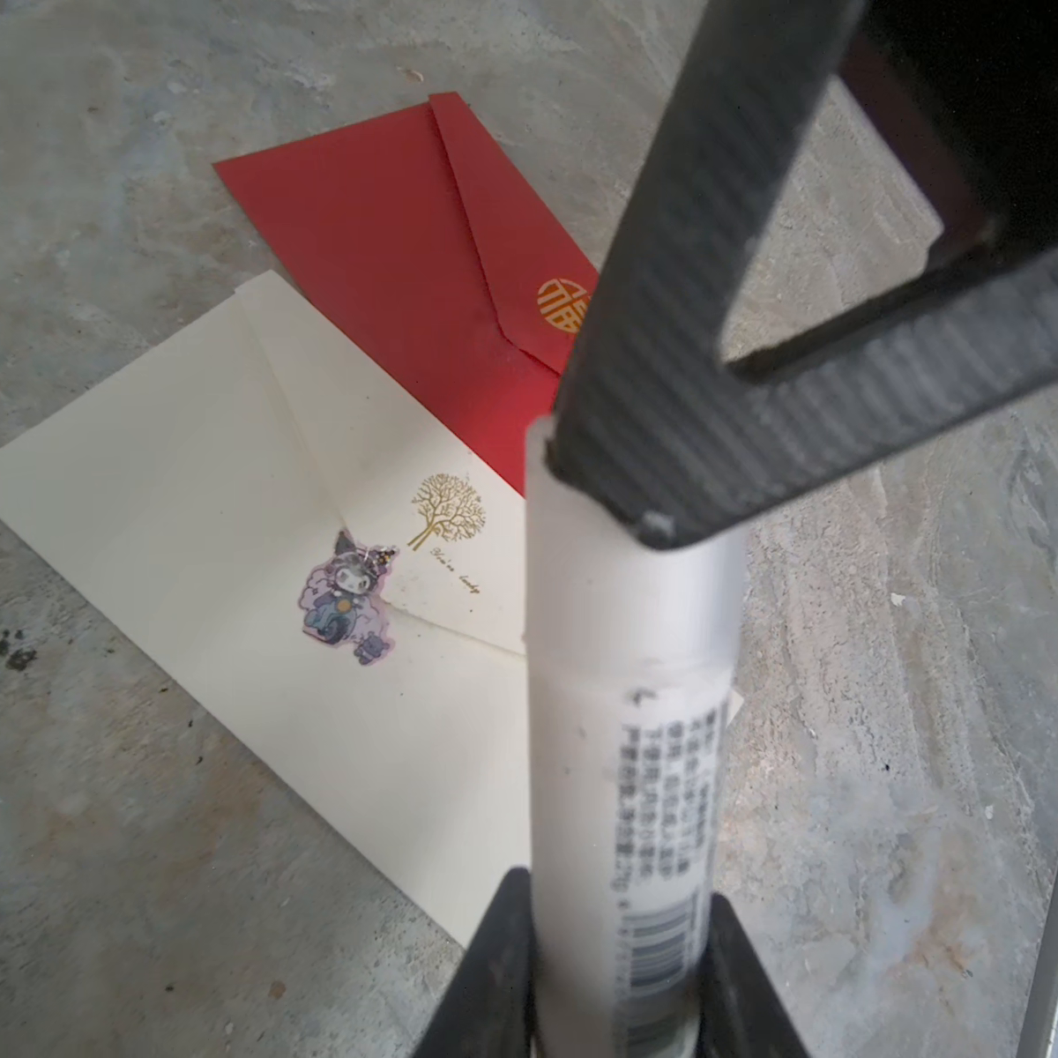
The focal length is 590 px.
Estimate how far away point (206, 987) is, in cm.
15.1
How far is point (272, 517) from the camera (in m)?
0.189
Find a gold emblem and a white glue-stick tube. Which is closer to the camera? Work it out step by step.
Gold emblem: at (449, 501), depth ≈ 20.4 cm
White glue-stick tube: at (614, 931), depth ≈ 7.2 cm
Comparison: 7.2 < 20.4
Answer: white glue-stick tube
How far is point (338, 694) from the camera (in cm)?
17.8
